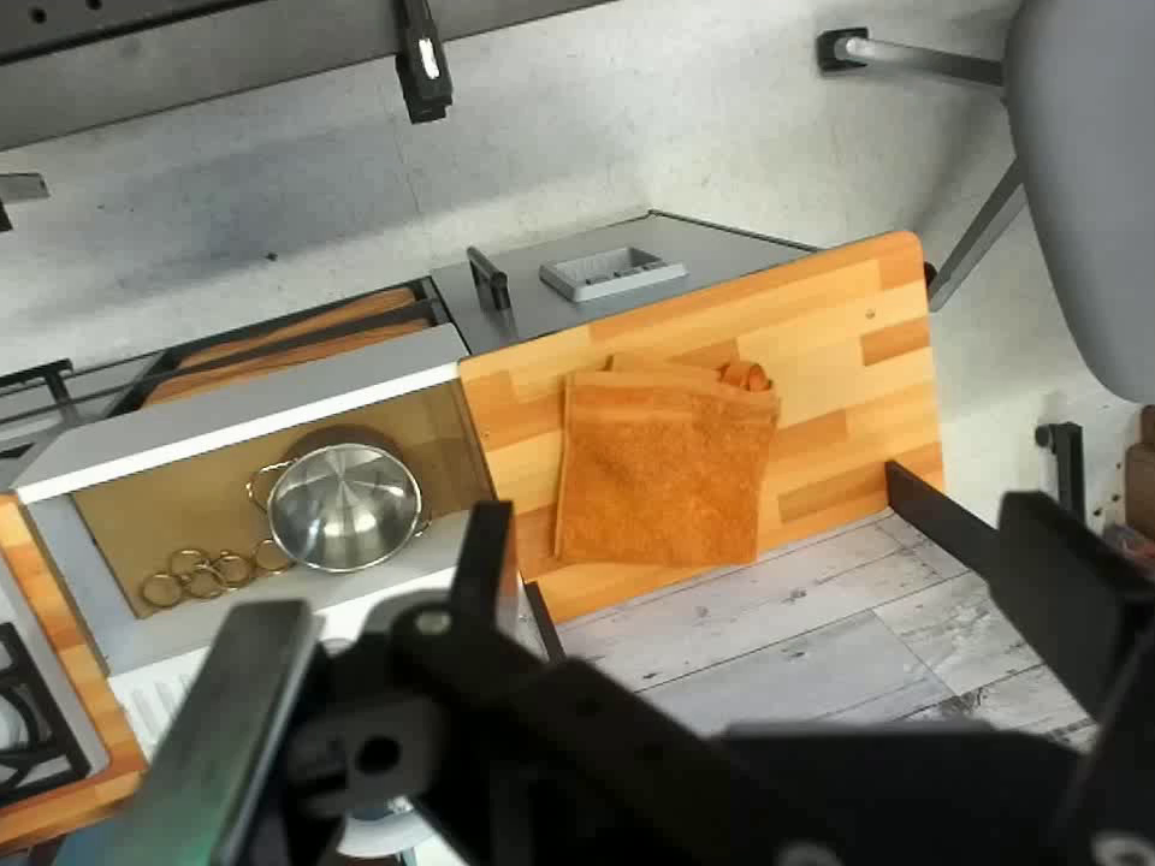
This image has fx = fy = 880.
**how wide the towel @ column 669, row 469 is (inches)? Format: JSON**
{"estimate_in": 6.8}

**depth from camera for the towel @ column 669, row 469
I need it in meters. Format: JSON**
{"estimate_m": 0.730}

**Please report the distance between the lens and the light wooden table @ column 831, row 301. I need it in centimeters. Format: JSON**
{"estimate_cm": 73.2}

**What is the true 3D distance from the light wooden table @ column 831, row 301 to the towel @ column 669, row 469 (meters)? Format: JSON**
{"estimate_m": 0.194}

